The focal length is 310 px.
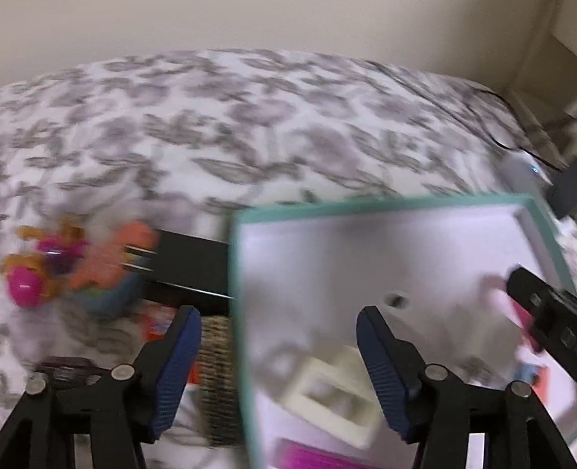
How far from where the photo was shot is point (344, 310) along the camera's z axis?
7.71 inches

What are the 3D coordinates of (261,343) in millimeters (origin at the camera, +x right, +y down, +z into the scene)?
(-16, 66, 180)

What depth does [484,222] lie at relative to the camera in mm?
248

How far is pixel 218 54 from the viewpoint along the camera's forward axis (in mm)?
364

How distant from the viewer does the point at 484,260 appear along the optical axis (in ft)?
0.743

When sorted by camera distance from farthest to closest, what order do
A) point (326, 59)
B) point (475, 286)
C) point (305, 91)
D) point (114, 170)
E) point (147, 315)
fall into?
point (326, 59) → point (305, 91) → point (114, 170) → point (475, 286) → point (147, 315)

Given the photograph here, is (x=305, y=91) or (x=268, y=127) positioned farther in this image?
(x=305, y=91)

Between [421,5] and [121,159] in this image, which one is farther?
[421,5]

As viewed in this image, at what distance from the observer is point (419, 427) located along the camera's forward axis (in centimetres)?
6.3

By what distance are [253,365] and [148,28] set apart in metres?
0.444

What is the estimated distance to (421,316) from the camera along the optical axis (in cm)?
19.7

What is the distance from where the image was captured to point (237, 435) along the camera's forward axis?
0.140 metres

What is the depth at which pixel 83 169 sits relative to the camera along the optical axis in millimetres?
240

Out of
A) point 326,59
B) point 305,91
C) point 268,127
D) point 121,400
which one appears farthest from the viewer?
point 326,59

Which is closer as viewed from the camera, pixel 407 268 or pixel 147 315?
pixel 147 315

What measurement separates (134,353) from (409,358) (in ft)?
0.533

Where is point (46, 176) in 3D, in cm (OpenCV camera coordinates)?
(-23.5, -5.6, 23.2)

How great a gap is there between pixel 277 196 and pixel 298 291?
3.15 inches

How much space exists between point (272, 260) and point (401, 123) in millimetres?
220

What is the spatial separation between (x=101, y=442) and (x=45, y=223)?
0.779ft

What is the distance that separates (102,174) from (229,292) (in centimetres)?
17.2

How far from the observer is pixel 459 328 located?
0.193 m

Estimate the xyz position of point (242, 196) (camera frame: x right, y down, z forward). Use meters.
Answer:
(-0.035, -0.029, 0.239)
